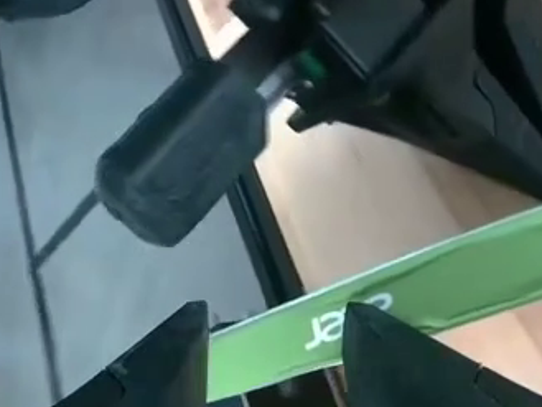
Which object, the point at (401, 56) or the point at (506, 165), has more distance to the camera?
The point at (506, 165)
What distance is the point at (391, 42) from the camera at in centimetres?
12.5 centimeters
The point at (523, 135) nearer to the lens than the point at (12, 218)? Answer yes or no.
Yes
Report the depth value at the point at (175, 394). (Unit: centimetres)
6.8 centimeters
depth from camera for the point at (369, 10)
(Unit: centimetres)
12.3 centimeters
